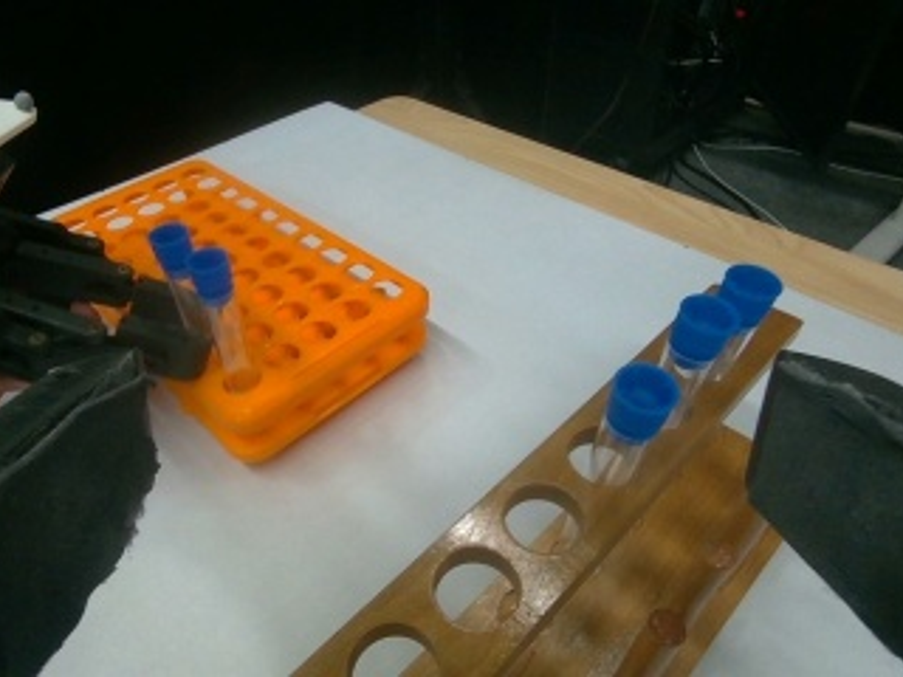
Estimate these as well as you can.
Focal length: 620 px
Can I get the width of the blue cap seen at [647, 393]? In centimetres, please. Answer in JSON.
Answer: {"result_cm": 1.5}
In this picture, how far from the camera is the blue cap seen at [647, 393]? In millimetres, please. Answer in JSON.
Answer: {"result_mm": 162}
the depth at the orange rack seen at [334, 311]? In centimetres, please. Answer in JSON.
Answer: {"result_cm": 31.1}
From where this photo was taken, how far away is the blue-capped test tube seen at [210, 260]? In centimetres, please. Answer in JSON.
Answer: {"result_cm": 23.7}
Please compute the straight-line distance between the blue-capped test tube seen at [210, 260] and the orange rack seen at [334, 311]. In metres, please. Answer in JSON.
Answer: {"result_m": 0.086}
